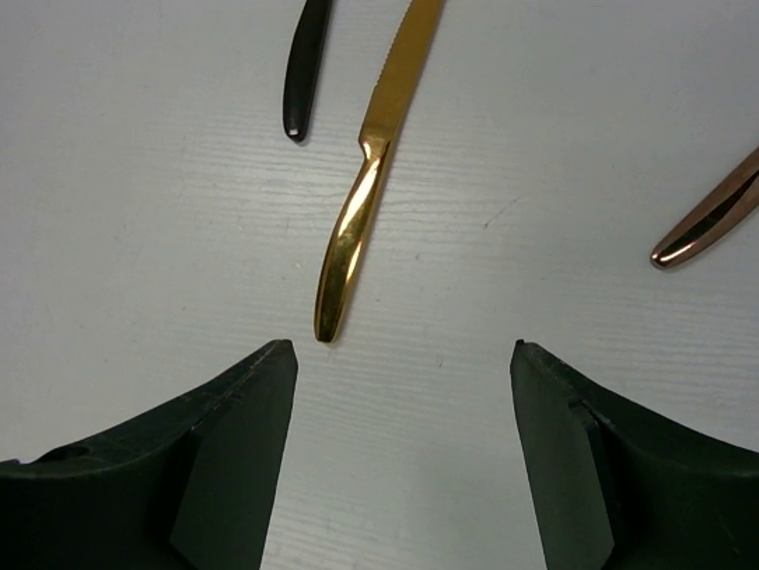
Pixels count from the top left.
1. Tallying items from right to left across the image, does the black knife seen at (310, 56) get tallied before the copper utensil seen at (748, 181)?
No.
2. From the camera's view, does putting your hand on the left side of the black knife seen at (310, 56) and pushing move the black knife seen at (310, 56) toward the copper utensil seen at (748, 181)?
Yes.
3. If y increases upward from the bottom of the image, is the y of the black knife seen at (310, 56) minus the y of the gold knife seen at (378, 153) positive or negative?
Positive.
